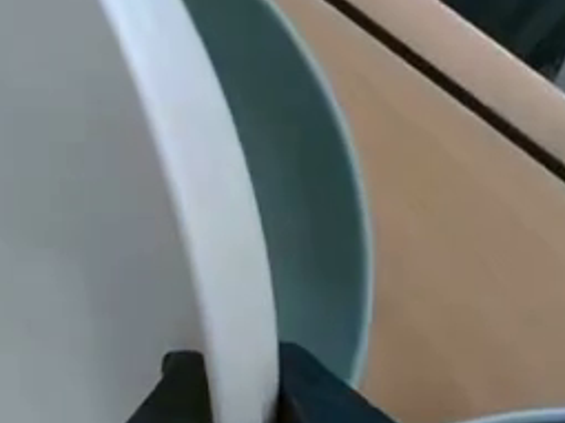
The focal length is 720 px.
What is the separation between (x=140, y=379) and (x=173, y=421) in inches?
2.07

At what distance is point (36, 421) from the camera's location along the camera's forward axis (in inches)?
5.91

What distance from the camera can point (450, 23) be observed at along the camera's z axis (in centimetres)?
32.3

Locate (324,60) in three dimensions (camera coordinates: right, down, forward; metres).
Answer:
(0.010, -0.039, 0.192)

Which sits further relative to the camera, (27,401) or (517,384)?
(517,384)

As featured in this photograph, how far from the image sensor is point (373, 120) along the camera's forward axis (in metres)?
0.192

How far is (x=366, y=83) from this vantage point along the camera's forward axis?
192 mm

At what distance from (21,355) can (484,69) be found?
0.785 ft

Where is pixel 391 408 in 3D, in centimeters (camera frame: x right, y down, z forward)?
(2.8, 5.3, 19.6)

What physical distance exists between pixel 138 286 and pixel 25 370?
0.049 meters

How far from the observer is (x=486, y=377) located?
0.193 meters

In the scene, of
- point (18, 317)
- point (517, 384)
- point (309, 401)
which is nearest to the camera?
point (309, 401)

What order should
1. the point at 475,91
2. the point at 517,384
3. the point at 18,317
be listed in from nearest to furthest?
the point at 18,317
the point at 517,384
the point at 475,91

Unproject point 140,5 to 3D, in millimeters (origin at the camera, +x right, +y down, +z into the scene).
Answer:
(-16, -22, 78)

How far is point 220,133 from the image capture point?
8.0 cm

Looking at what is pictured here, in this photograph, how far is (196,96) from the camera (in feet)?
0.260

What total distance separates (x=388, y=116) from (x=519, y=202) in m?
0.039

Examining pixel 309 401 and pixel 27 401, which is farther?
pixel 27 401

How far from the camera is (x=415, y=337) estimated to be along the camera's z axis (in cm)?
19.4

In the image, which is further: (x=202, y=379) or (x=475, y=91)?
(x=475, y=91)

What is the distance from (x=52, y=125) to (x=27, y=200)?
20 millimetres

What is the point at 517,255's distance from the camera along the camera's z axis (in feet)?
0.627
